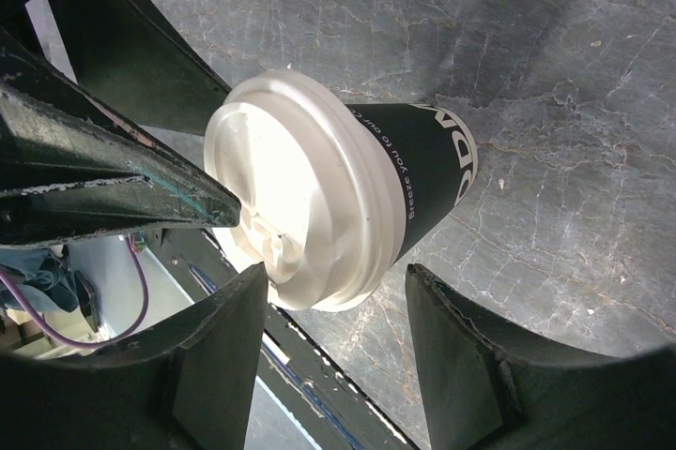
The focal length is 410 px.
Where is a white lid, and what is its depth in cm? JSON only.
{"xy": [287, 144], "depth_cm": 12.7}
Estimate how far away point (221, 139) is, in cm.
14.9
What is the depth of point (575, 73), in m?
0.180
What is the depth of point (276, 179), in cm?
13.7
